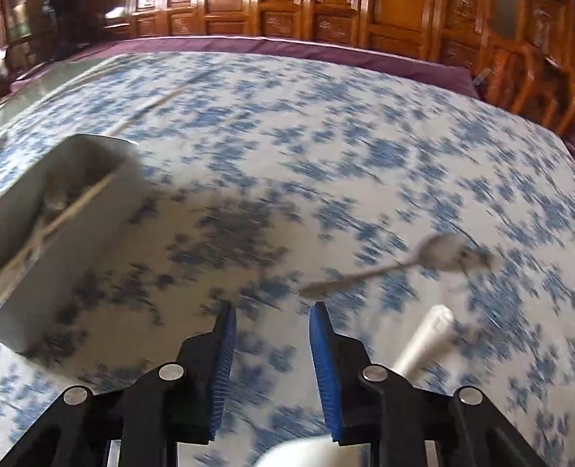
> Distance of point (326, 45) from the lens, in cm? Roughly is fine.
100 cm
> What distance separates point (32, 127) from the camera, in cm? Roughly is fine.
42 cm
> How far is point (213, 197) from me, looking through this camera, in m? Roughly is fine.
0.29 m
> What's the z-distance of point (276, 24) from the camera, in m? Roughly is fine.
1.08 m
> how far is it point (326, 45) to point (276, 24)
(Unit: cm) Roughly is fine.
26 cm
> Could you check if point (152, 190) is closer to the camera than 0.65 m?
Yes
